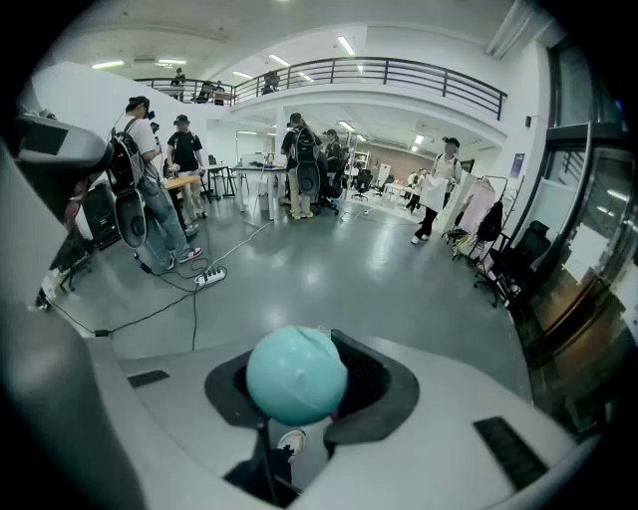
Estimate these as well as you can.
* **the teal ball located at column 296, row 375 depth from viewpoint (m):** 0.06
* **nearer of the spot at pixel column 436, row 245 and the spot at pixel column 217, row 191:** spot at pixel column 436, row 245
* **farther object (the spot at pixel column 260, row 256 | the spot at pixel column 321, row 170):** spot at pixel column 321, row 170
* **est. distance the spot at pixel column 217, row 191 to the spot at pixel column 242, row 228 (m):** 2.49
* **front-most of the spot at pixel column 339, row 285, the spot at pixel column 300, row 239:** spot at pixel column 339, row 285
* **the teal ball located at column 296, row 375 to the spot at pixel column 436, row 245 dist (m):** 3.02
